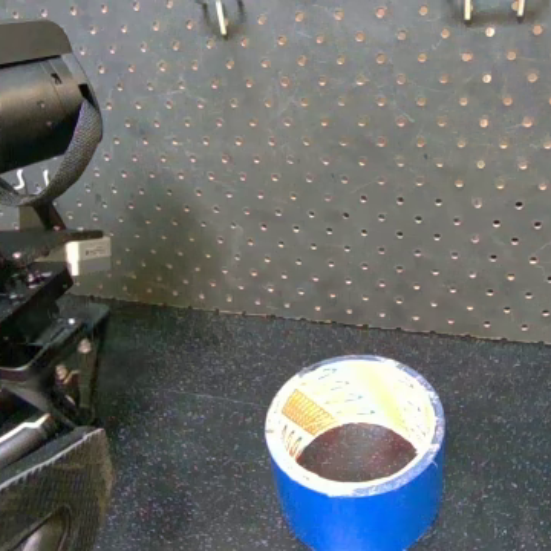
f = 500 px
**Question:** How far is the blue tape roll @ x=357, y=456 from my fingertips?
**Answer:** 20.1cm

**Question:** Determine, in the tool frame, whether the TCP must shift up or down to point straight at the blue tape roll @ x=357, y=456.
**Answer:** down

